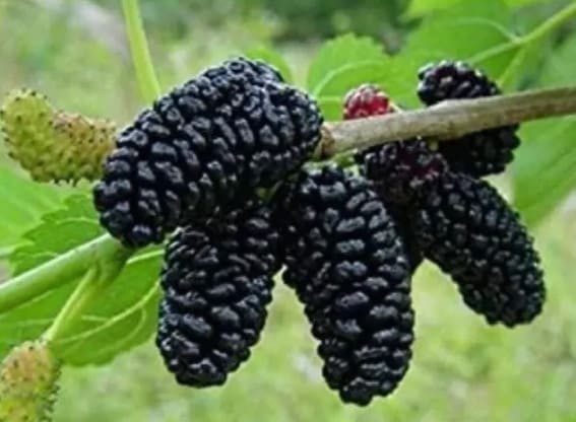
max dimension of the ripe black mulberry at pixel (349,280) (meters): 0.028
length of the fruit stem at pixel (86,293) (meters): 0.014
the fruit stem at pixel (86,293)_width (meters): 0.002
